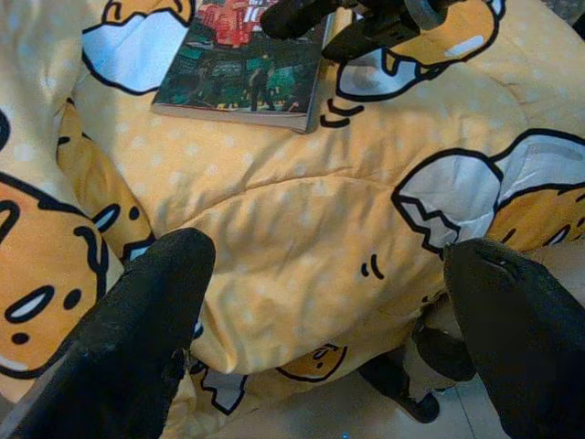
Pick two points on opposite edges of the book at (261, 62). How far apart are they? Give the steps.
Actual size ≈ 13.3 cm
Edges: (177, 52), (318, 69)
Apparent size = √((318 − 177)² + (69 − 52)²) = 142 px
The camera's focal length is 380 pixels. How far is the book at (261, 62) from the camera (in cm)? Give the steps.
Depth = focal length × actual size ÷ apparent size = 380 × 13.3 ÷ 142 = 35.6 cm
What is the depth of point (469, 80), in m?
0.349
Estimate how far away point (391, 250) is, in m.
0.334
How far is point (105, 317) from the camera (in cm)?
6.2
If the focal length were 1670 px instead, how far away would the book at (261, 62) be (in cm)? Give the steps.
Depth = focal length × actual size ÷ apparent size = 1670 × 13.3 ÷ 142 = 156.4 cm
